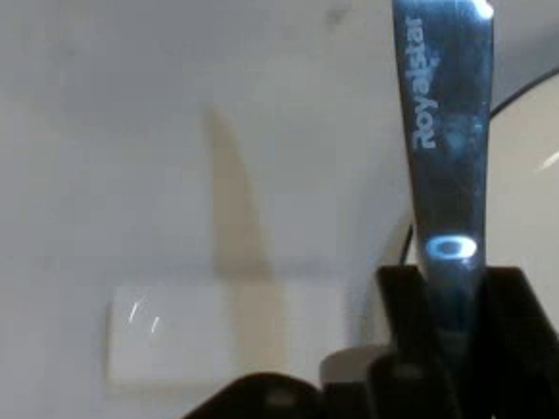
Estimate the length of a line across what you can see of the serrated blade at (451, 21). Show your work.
Physical span ~ 1.4 cm
Edge pixels: (395, 25), (493, 19)
Span in pixels = sqrt((493 - 395)**2 + (25 - 19)**2) = 98 px
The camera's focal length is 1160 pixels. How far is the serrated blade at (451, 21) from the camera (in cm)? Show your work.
Distance = focal length * physical span / span in pixels = 1160 * 1.4 / 98 = 16.6 cm
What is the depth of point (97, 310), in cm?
37.5
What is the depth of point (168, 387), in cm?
35.6
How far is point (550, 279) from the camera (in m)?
0.358
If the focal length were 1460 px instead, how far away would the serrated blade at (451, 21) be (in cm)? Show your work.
Distance = focal length * physical span / span in pixels = 1460 * 1.4 / 98 = 20.9 cm
